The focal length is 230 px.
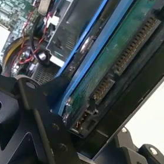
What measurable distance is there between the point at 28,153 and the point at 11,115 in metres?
0.025

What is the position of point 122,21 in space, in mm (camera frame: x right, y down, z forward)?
(20, -29, 117)

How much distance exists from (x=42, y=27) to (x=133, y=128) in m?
0.288

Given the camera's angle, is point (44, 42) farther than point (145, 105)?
No

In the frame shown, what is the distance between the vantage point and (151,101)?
466mm

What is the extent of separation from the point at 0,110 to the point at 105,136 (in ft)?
0.170

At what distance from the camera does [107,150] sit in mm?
118

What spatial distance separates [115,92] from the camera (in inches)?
4.18

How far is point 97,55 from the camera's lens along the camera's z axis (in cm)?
12.7

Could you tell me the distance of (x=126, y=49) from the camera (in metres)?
0.103

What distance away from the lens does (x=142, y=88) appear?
10.3cm

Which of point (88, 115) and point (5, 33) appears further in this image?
point (5, 33)

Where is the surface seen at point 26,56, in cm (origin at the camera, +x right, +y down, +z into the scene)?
(-8.7, -3.9, 36.1)

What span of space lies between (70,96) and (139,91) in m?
0.044

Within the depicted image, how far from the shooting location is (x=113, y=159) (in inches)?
4.37

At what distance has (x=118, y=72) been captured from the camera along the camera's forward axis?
0.105 m

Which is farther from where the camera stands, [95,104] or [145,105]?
[145,105]

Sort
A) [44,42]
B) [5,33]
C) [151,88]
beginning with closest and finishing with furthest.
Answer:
1. [151,88]
2. [44,42]
3. [5,33]

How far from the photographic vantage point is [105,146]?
0.378ft

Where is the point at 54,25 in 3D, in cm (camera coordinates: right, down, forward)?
(-4.0, -8.0, 33.5)

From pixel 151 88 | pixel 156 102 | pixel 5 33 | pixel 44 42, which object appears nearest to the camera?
pixel 151 88

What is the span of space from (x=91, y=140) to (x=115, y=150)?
13 millimetres
